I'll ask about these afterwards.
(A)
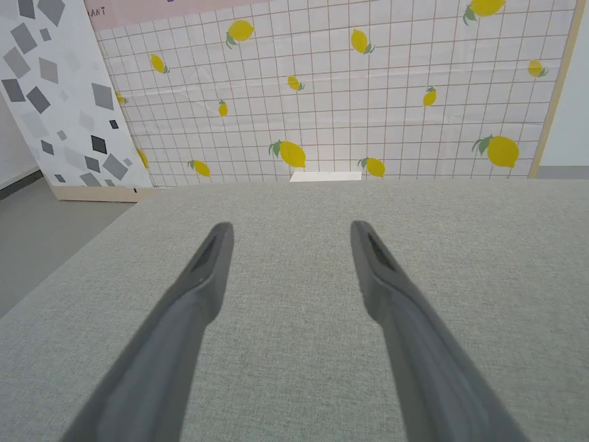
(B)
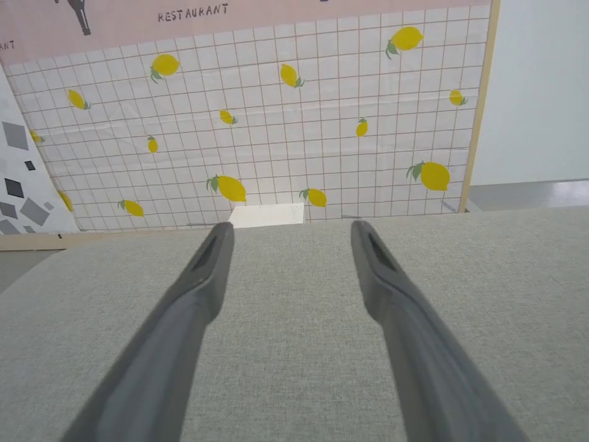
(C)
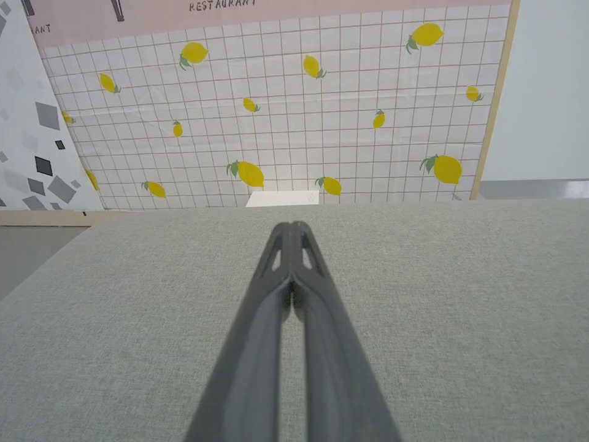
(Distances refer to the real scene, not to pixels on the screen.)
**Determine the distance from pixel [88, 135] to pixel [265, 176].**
I get 24 inches.

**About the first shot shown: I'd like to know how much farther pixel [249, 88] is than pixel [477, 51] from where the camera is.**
It's 6 inches farther away.

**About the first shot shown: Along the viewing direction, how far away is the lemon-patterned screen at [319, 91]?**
Somewhere near 34 inches.

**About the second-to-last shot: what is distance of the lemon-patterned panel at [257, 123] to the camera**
It's about 33 inches away.

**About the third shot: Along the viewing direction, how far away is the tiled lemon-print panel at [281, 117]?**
That's 34 inches.

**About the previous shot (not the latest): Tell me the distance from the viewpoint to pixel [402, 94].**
The camera is 31 inches from pixel [402, 94].

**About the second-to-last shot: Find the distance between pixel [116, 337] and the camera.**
The camera is 10 inches from pixel [116, 337].

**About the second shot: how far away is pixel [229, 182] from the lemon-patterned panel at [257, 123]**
8 inches

